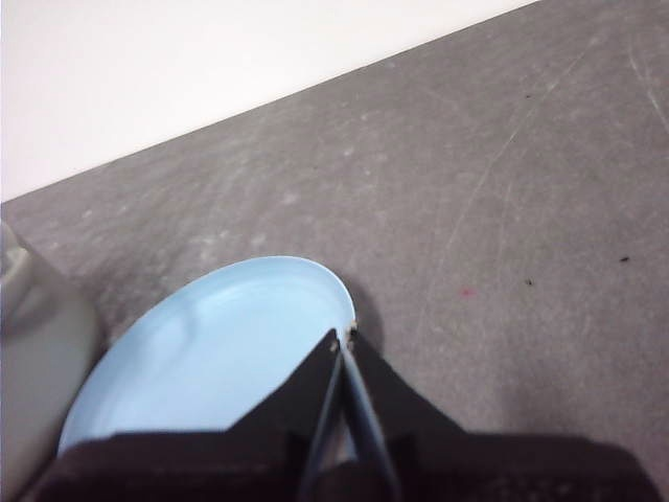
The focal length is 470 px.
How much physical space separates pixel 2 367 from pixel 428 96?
0.470 m

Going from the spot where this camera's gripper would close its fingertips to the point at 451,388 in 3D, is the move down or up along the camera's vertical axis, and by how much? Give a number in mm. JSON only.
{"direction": "down", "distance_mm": 47}

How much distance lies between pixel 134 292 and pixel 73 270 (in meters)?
0.144

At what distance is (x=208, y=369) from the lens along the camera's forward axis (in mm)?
327

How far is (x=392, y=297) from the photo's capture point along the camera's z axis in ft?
1.037

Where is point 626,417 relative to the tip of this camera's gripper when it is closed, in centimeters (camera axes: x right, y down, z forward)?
(12.3, 4.7, 7.2)

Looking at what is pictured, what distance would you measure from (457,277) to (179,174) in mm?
482

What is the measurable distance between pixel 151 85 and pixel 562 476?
2.740 ft

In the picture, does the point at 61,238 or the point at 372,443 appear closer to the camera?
the point at 372,443

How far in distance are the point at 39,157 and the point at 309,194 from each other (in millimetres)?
654

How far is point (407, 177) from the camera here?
16.74 inches

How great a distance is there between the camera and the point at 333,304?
316mm

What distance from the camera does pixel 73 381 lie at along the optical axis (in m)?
0.317

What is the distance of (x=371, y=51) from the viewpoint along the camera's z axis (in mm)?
710

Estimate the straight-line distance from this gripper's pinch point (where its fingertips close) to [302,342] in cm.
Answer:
18.4

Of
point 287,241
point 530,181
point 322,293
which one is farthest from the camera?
point 287,241

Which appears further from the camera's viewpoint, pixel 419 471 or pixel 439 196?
pixel 439 196

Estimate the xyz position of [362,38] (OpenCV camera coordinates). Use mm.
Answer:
(28, -312, 699)

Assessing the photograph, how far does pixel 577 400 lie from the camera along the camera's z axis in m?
0.219

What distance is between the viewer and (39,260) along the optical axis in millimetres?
305

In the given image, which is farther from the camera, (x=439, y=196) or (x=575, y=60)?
(x=575, y=60)

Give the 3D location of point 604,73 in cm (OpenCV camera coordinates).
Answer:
(23.8, -16.0, 43.0)

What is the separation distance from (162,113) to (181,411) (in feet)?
2.031

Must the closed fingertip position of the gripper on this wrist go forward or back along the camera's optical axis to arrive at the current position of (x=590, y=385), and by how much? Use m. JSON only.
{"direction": "forward", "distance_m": 0.088}

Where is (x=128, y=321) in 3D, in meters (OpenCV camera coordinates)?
(-0.190, 0.064, 0.418)

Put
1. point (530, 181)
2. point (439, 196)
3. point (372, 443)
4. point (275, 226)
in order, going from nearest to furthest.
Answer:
point (372, 443), point (530, 181), point (439, 196), point (275, 226)

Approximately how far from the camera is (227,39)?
711 millimetres
